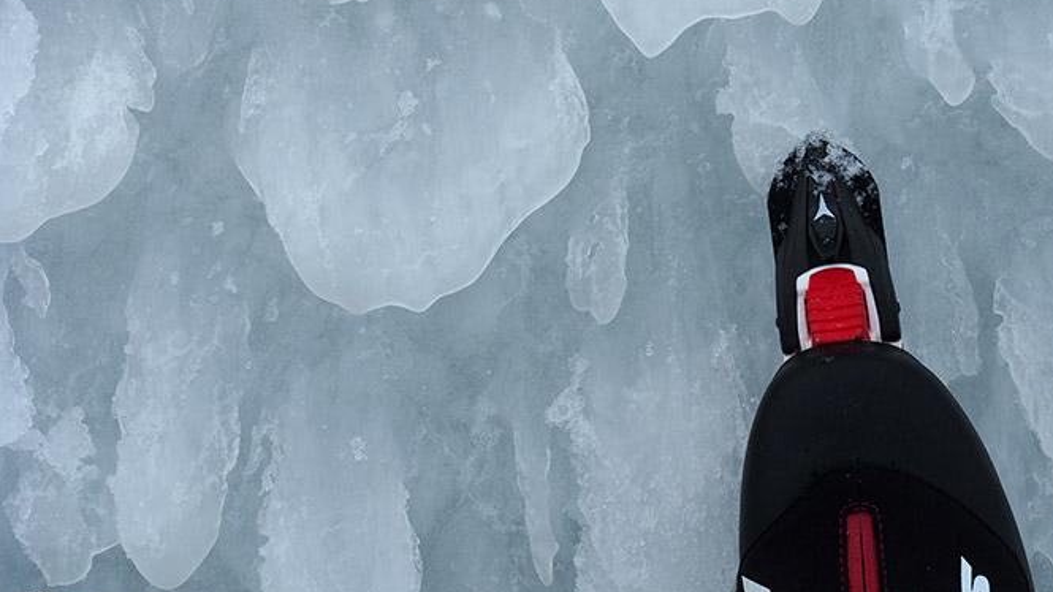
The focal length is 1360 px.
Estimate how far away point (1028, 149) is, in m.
0.527
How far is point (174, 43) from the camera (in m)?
0.520
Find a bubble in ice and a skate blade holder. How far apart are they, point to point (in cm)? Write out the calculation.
Bubble in ice: at (407, 140), depth ≈ 51.1 cm
Skate blade holder: at (836, 306), depth ≈ 52.4 cm
Gap in the image plane ≈ 17.6 cm
Depth gap = 52.4 - 51.1 = 1.3 cm
Distance = sqrt(gap in the image plane^2 + depth gap^2) = sqrt(17.6^2 + 1.3^2) = 17.6 cm
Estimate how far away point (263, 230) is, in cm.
52.3
